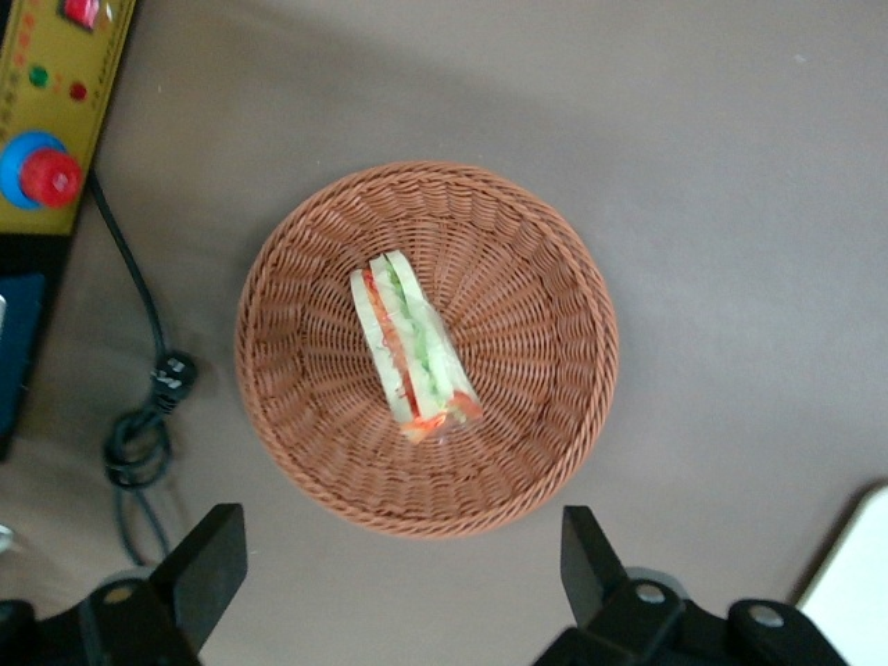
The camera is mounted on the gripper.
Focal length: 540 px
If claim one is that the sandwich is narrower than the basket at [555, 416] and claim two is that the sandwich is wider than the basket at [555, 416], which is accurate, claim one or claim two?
claim one
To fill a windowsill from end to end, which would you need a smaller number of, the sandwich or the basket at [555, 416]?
the basket
